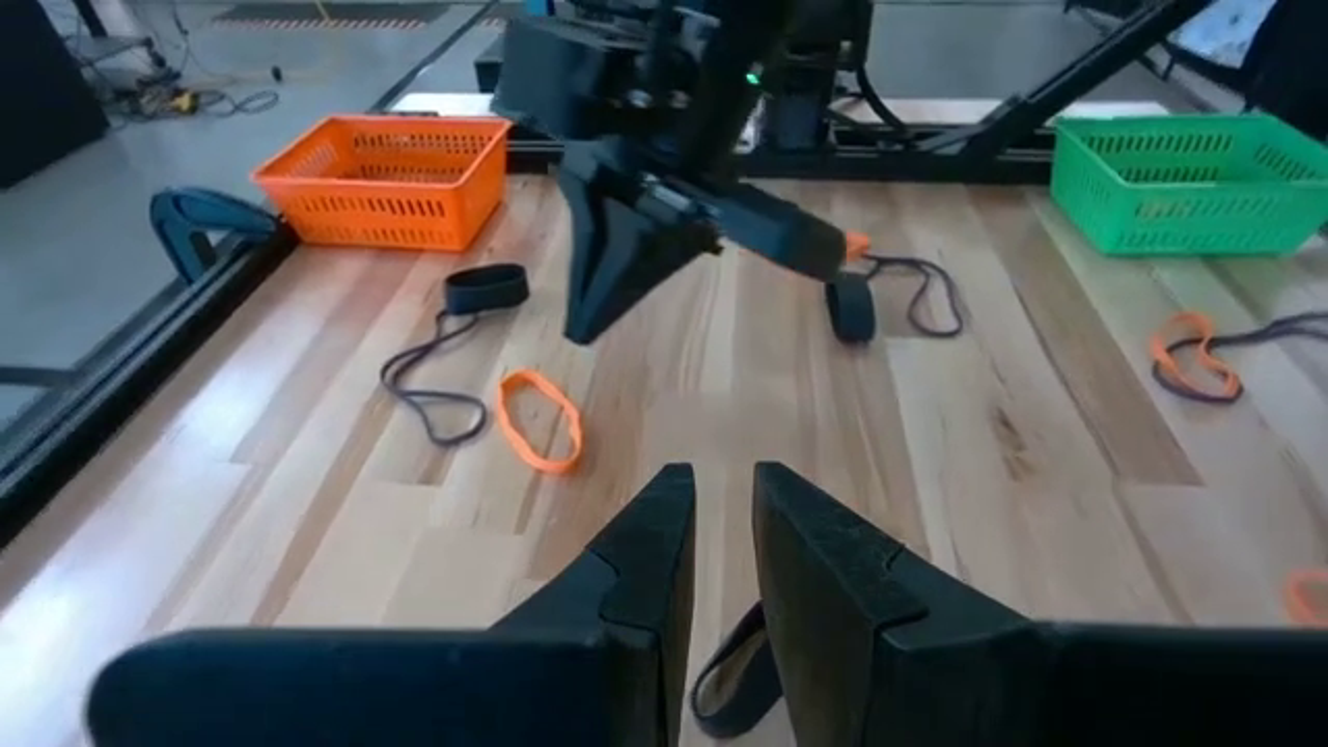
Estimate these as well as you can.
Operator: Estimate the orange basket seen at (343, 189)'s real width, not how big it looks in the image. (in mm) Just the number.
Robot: 166
